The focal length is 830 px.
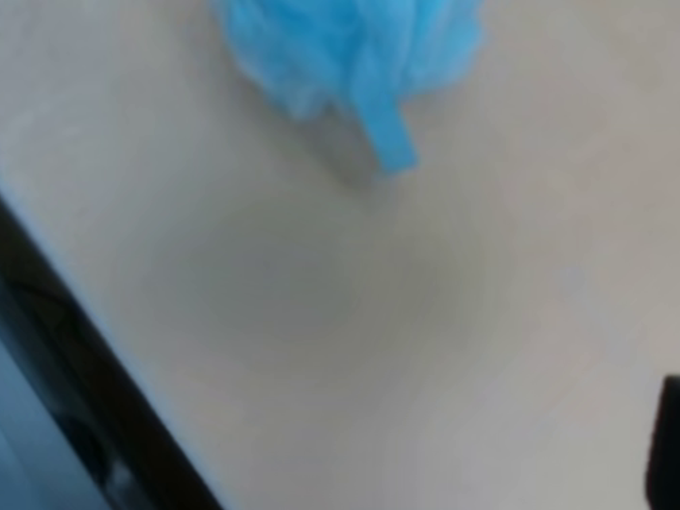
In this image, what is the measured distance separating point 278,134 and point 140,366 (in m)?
0.126

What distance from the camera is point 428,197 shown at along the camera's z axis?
0.385 metres

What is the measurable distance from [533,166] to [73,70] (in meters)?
0.227

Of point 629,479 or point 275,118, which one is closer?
point 629,479

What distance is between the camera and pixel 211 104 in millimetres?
403

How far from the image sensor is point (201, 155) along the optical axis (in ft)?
1.288

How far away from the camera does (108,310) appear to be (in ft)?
1.201

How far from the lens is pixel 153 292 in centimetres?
36.9

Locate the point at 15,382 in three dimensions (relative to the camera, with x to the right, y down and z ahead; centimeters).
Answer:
(-13.7, 5.4, 35.4)

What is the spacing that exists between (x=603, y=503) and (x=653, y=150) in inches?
6.58

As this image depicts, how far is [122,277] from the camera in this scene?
371 millimetres

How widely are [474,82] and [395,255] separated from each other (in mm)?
99

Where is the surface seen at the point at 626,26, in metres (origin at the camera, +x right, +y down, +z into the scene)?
(0.145, -0.115, 0.419)

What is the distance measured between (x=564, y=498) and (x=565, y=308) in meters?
0.081

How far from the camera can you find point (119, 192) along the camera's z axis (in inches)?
15.21

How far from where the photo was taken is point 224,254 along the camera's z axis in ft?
1.230

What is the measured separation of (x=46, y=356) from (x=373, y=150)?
0.569ft

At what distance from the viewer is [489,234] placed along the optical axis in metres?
0.378

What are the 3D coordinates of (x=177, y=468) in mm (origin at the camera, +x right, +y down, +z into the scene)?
(-67, 88, 344)
